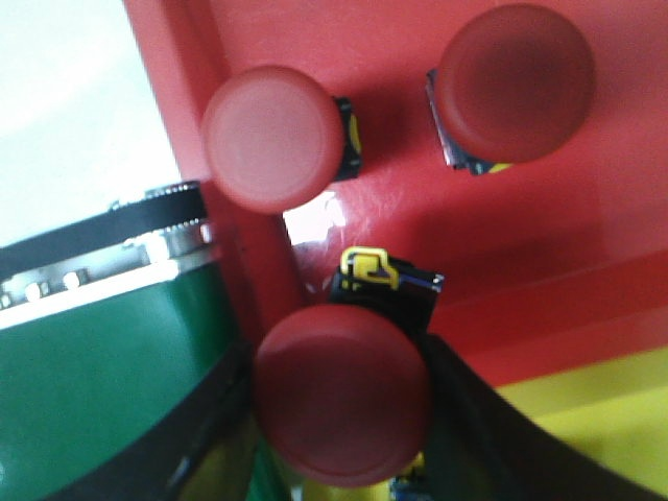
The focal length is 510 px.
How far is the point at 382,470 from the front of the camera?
0.10 m

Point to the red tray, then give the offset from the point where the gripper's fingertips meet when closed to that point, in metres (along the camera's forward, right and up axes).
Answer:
(626, 209), offset (0.081, 0.110, 0.043)

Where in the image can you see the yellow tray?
(600, 406)

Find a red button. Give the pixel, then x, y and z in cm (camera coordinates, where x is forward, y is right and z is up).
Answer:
(342, 390), at (9.8, 0.2, -2.9)

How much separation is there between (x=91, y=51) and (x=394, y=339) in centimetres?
19.1

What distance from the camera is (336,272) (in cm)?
12.5

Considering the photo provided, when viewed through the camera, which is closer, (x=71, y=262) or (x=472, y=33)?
(x=472, y=33)

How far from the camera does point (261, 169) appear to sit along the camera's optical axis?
0.444ft

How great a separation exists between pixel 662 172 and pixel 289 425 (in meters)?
0.17

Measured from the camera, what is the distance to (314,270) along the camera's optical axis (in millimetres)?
214

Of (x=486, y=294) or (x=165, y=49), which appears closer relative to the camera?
(x=165, y=49)

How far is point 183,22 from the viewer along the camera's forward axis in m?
0.19

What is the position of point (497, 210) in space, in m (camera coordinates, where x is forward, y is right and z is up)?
(0.204, 0.066, 0.011)

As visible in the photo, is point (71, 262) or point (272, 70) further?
point (71, 262)

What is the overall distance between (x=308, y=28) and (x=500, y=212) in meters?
0.10

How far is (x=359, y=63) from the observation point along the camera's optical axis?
0.20 meters

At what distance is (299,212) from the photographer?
0.697ft

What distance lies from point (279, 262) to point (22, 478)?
109 mm

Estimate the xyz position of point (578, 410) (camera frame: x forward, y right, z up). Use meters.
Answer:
(0.209, 0.100, -0.069)

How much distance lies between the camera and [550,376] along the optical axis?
0.588ft
